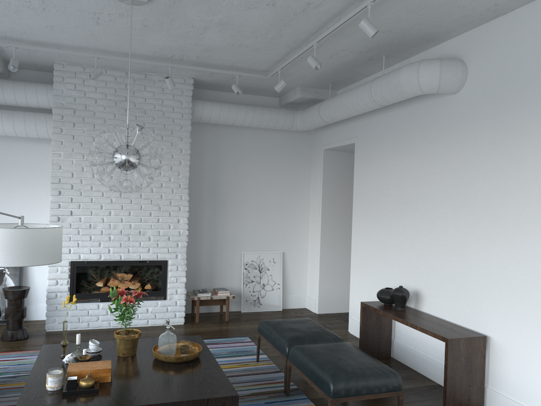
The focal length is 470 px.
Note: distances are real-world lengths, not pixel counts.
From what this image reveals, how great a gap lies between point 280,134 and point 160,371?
14.8 ft

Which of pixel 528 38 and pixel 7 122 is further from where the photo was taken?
pixel 7 122

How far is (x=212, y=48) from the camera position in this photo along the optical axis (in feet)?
16.1

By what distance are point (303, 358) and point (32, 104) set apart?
4.43 metres

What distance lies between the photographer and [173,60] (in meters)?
5.38

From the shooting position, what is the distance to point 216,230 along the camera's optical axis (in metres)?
6.85

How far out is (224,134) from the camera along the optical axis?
6868 millimetres

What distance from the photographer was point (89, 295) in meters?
5.75

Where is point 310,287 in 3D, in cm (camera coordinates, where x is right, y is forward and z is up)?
(62, 723, -131)

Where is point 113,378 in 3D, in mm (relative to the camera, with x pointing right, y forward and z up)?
(-1076, 3208, -1199)

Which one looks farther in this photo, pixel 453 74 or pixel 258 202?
pixel 258 202

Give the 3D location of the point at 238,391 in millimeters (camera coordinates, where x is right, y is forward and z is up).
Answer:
(-278, 4010, -1616)

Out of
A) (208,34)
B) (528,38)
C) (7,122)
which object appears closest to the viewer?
(528,38)

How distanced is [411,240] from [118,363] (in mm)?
3046

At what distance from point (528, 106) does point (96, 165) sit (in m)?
3.27

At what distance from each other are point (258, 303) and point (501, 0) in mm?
4976

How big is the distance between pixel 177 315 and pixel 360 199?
278cm

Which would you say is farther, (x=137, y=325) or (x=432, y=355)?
(x=137, y=325)

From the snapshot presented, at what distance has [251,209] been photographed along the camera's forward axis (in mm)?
7016

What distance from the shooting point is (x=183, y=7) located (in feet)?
12.7

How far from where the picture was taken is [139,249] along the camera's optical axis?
19.4 feet

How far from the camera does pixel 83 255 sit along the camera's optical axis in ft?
18.7

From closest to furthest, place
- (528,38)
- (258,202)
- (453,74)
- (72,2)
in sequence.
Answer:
(528,38) < (72,2) < (453,74) < (258,202)
